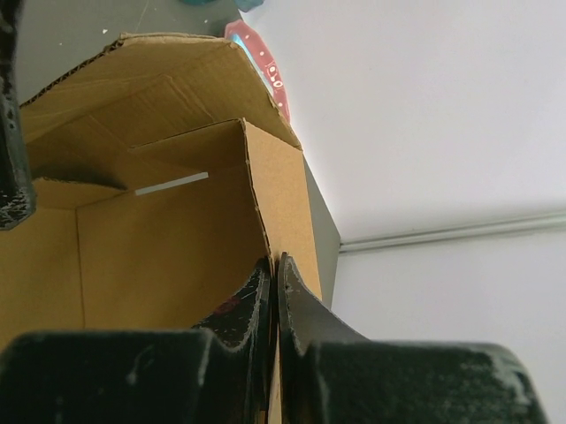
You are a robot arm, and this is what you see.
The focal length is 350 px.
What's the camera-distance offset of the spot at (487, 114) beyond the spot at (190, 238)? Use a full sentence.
Seen from the camera, the spot at (487, 114) lies further off than the spot at (190, 238) by about 40.8 centimeters.
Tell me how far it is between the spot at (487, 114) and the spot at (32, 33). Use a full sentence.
The actual distance between the spot at (487, 114) and the spot at (32, 33) is close to 65.5 centimeters.
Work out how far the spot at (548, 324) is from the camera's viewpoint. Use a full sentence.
The spot at (548, 324) lies at roughly 57.5 centimeters from the camera.
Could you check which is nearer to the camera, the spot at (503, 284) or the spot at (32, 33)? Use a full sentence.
The spot at (503, 284) and the spot at (32, 33) differ in depth, and the closer of them is the spot at (32, 33).
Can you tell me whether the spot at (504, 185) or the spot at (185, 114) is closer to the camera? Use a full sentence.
Of the spot at (504, 185) and the spot at (185, 114), the one in front from the camera's view is the spot at (185, 114).
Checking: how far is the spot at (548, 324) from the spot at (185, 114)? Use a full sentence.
The distance from the spot at (548, 324) to the spot at (185, 114) is 68.7 centimeters.
